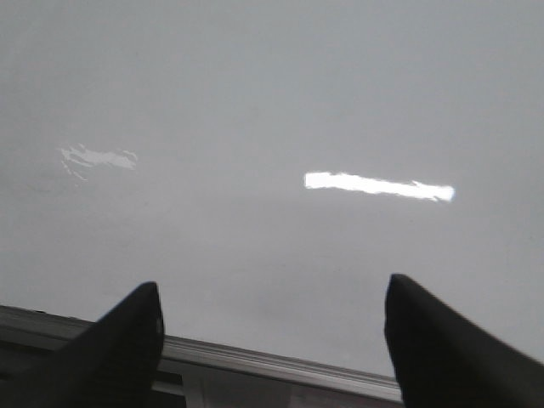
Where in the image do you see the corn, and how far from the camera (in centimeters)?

No corn in view, so I can't say.

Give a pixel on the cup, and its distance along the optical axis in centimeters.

The camera can't see the cup from here.

